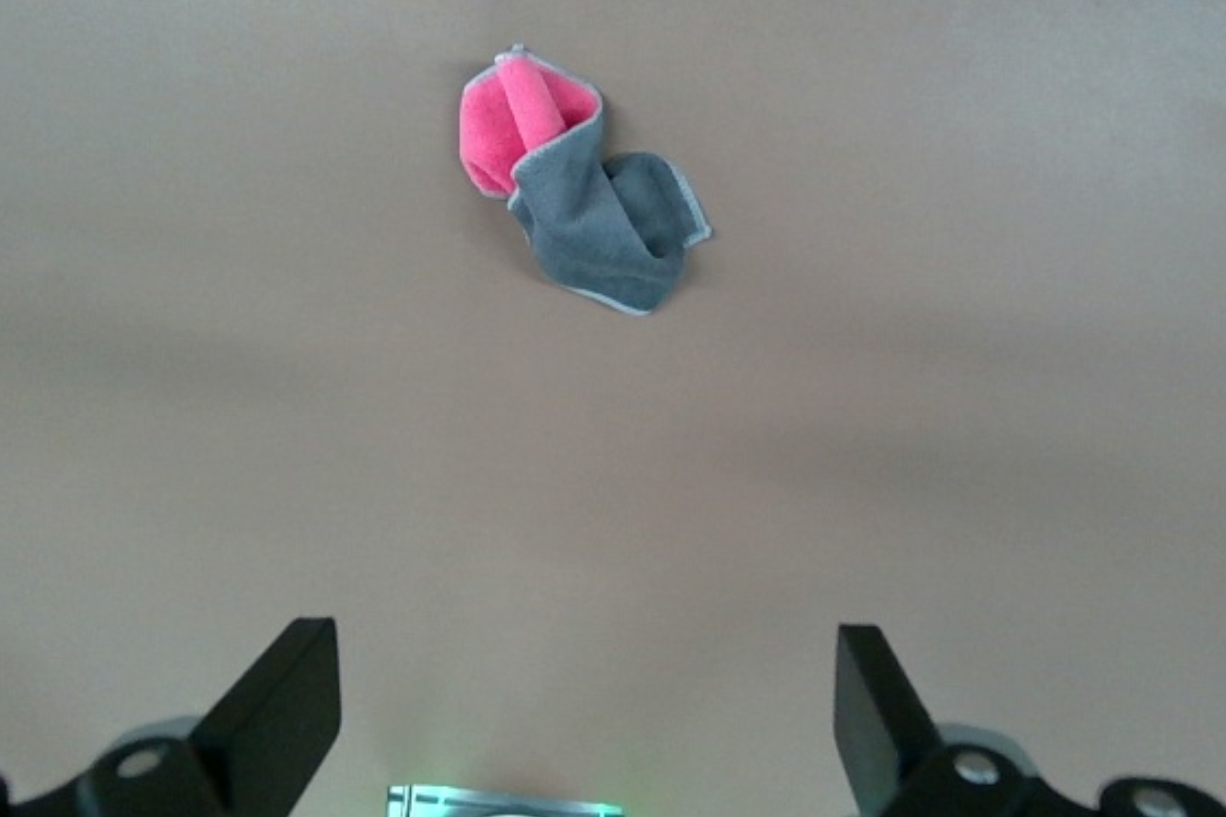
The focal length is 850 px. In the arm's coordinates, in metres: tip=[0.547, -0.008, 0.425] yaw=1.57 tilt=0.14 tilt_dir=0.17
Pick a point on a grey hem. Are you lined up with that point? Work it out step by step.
Grey hem: at (609, 294)
Going straight down, the gripper lands at: (612, 273)
Gap right in the picture ~ -0.003 m
Gap up in the picture ~ -0.022 m
Picture right, in the arm's axes = (cos(yaw), sin(yaw)) = (cos(1.57), sin(1.57)) = (0.001, 1.000)
Picture up, in the arm's axes = (-sin(yaw), cos(yaw)) = (-1.000, 0.001)
Move = gap right * picture right + gap up * picture up = -0.003 * (0.001, 1.000) + (-0.022) * (-1.000, 0.001) = (0.022, -0.003) m
New position = tip + move = (0.547, -0.008) + (0.022, -0.003) = (0.569, -0.011) m
Distance to move = sqrt(0.022**2 + (-0.003)**2) = 0.022 m
Lined up (within 0.02 m)? 0.022 >= 0.02, so no
